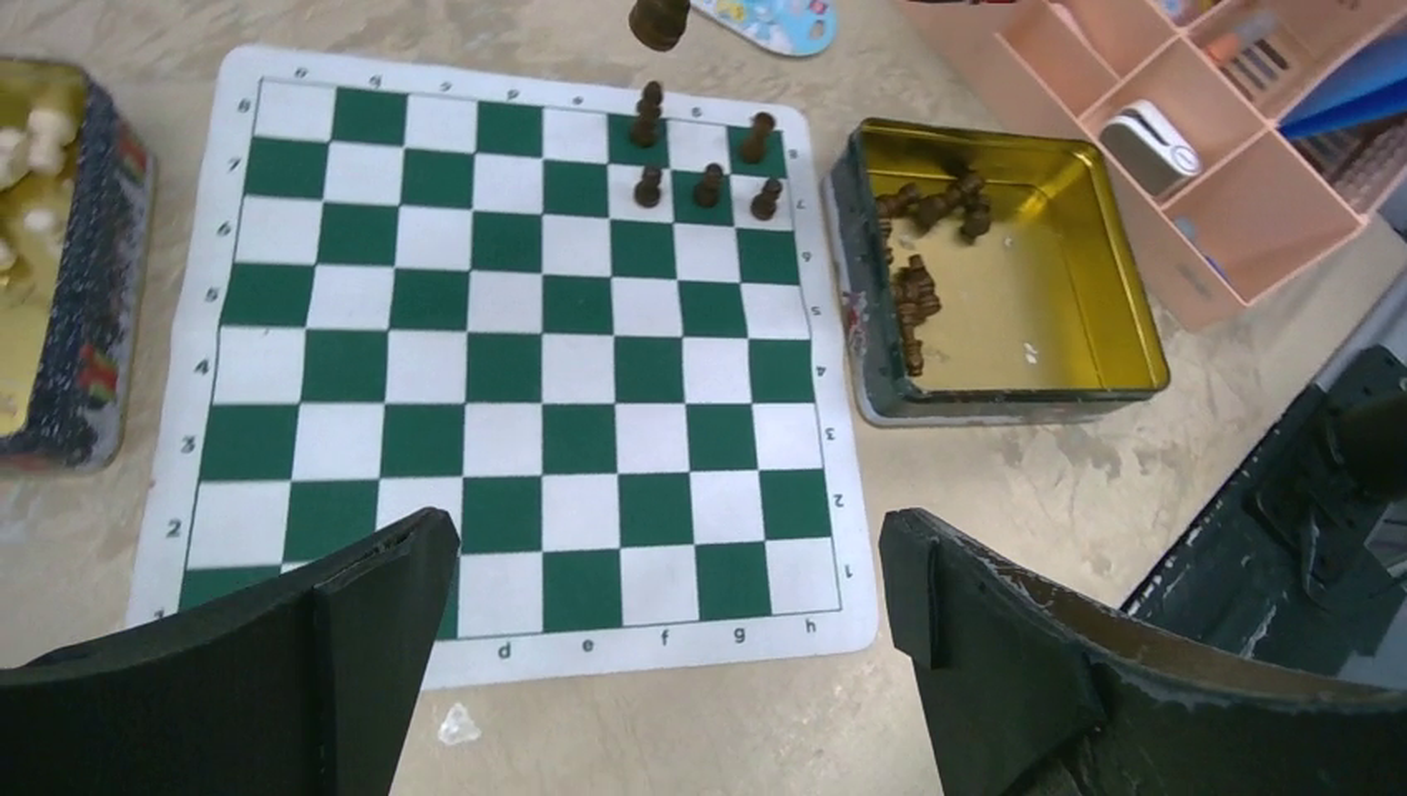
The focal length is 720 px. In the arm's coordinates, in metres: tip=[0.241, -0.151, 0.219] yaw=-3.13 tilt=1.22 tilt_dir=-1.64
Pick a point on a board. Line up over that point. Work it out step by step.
Board: pixel (520, 352)
Where the gripper would land: (596, 618)
Error right in the image ≈ -0.048 m
Error up in the image ≈ 0.129 m
Image right, in the arm's axes = (cos(yaw), sin(yaw)) = (cos(-3.13), sin(-3.13)) = (-1.000, -0.012)
Image up, in the arm's axes = (-sin(yaw), cos(yaw)) = (0.012, -1.000)
Move = error right × image right + error up × image up = -0.048 × (-1.000, -0.012) + 0.129 × (0.012, -1.000) = (0.050, -0.128) m
Target = tip + move = (0.241, -0.151) + (0.050, -0.128) = (0.291, -0.279) m
Length of the move = √(0.050² + (-0.128)²) = 0.137 m
Lined up already (within 0.02 m)? 0.137 ≥ 0.02, so no
